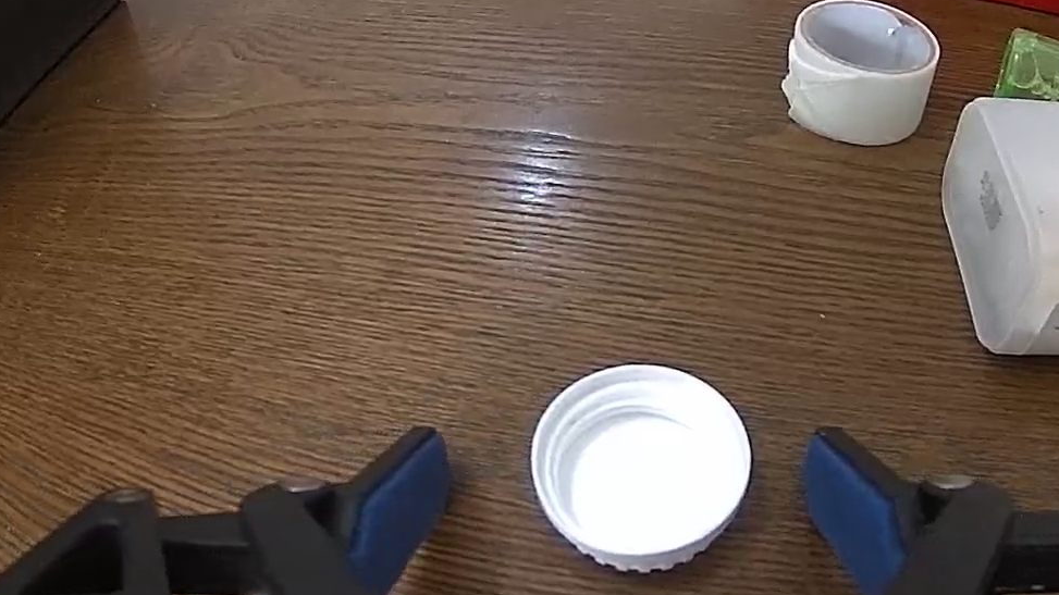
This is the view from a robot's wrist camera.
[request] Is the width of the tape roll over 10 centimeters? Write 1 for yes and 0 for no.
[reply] 0
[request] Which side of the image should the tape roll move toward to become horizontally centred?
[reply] left
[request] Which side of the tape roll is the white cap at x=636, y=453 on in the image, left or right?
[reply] left
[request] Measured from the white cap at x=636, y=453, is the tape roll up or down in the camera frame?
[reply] up
